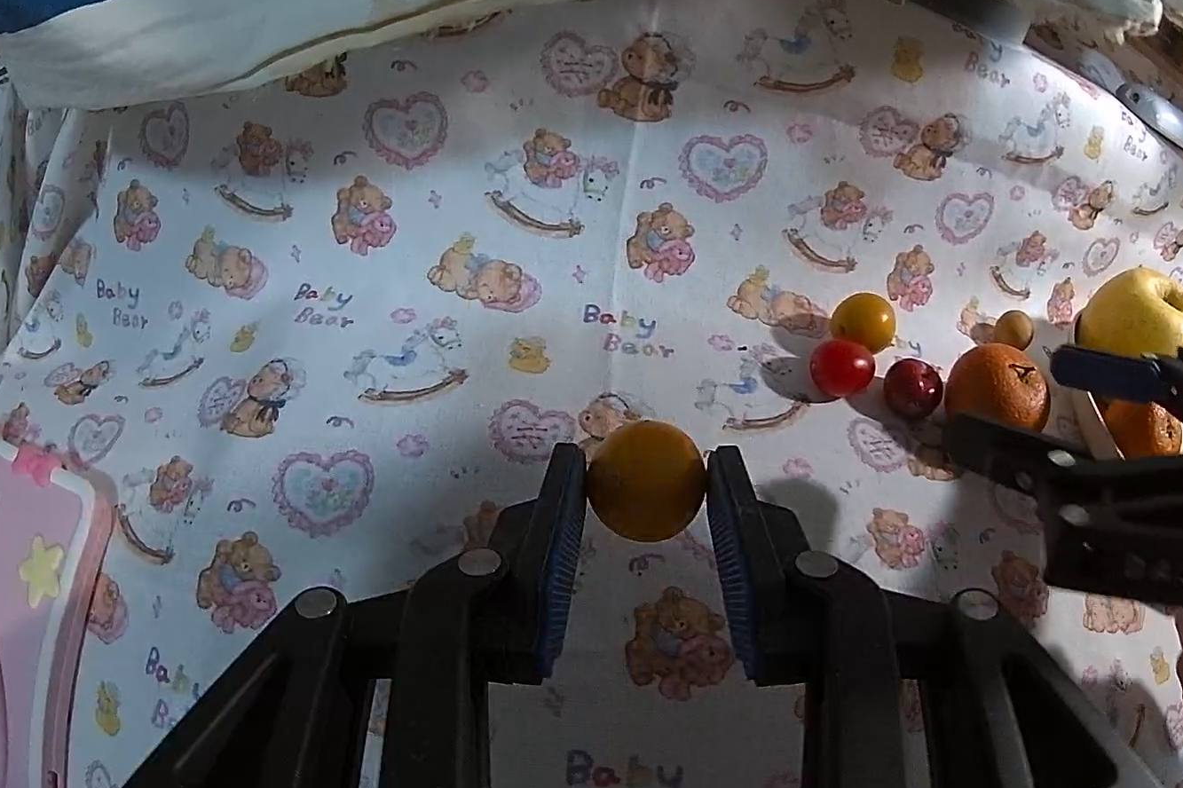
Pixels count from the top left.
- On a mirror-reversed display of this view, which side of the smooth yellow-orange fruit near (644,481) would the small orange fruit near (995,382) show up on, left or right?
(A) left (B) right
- (A) left
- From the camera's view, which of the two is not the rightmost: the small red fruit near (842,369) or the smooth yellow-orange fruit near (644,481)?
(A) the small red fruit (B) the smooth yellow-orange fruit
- (B) the smooth yellow-orange fruit
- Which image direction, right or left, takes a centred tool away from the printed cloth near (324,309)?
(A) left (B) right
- (B) right
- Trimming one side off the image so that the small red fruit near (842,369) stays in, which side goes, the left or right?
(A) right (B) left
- (B) left
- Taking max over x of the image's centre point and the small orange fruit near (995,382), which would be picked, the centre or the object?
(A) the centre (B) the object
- (B) the object
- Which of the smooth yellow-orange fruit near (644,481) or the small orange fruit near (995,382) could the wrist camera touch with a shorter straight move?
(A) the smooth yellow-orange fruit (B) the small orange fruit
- (A) the smooth yellow-orange fruit
